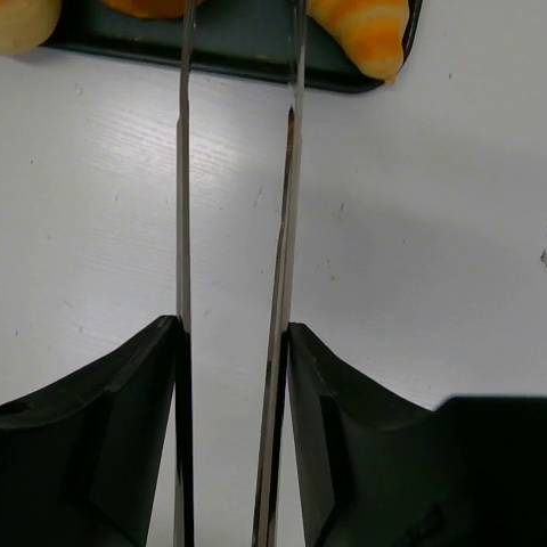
**To bring the striped croissant at (368, 27) within the gripper's grasp, should the gripper travel toward the camera image's left side?
1. no 2. yes**
1. no

**Which side edge of the image is the striped croissant at (368, 27) not close to, left or right?
1. left 2. right**
1. left

